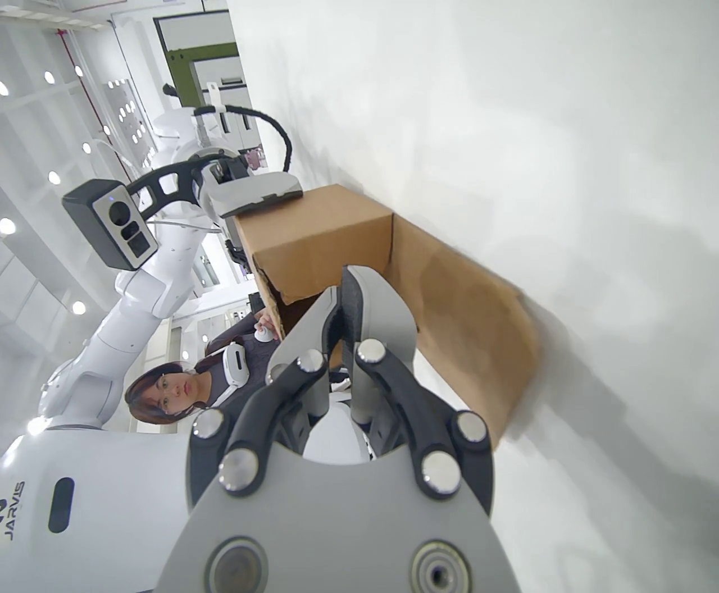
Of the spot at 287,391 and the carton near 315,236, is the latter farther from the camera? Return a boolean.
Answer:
true
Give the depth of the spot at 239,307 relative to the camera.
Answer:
6.365m
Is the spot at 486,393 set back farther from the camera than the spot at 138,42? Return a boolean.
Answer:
false
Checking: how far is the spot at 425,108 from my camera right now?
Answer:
0.095m
